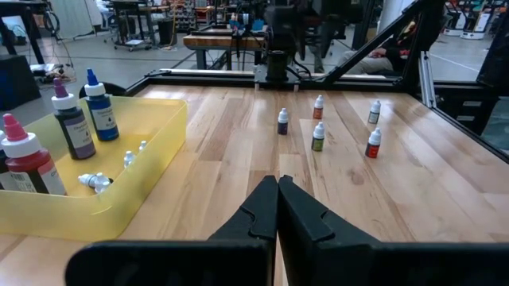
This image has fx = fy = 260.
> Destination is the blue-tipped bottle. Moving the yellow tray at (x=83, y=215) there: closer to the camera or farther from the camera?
farther
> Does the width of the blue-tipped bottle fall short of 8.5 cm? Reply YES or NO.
YES
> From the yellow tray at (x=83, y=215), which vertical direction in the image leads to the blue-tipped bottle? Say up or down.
up
